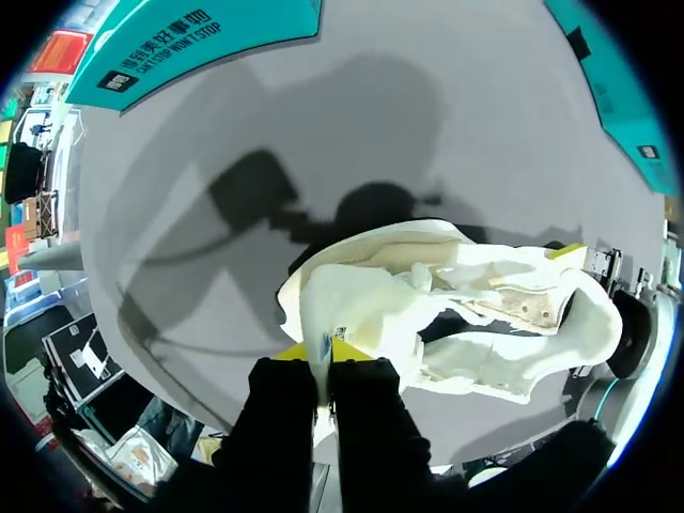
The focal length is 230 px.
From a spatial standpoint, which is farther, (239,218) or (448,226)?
(239,218)

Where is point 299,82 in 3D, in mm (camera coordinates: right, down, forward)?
(-31, -158, 162)

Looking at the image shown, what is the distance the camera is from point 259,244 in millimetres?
202

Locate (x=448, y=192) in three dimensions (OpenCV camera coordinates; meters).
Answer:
(0.094, -0.051, 0.165)

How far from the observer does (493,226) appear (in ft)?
0.533

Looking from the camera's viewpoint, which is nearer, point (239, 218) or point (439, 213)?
point (439, 213)

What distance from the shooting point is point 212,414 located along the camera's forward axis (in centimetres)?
29.5

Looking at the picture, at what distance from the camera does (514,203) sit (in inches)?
6.04

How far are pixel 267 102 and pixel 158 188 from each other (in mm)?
173

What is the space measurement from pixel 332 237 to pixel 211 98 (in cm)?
20.6

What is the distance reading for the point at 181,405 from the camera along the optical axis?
1.040 ft

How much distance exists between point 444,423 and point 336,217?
12.02 inches

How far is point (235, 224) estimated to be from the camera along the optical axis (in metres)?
0.202

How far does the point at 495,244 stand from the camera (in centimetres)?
16.5

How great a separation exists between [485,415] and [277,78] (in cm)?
48.6

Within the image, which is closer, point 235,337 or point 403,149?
point 403,149

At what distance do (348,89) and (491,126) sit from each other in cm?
13.2

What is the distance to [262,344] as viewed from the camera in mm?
228

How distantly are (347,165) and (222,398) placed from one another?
363 millimetres

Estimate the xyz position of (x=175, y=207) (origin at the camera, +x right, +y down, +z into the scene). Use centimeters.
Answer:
(-18.2, -5.5, 21.1)

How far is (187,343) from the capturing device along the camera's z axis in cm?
25.6
